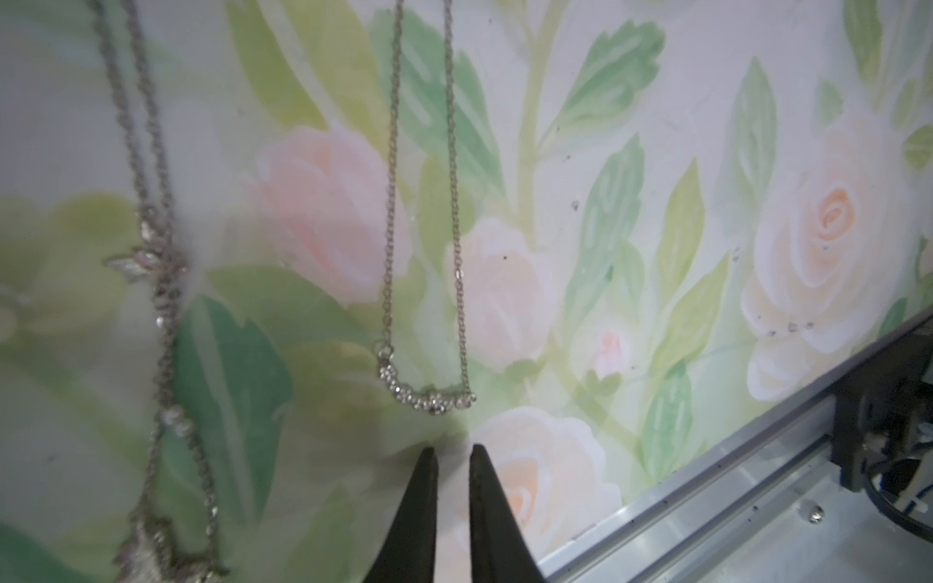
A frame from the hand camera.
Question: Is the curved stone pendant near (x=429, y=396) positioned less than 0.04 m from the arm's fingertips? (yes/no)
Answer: Yes

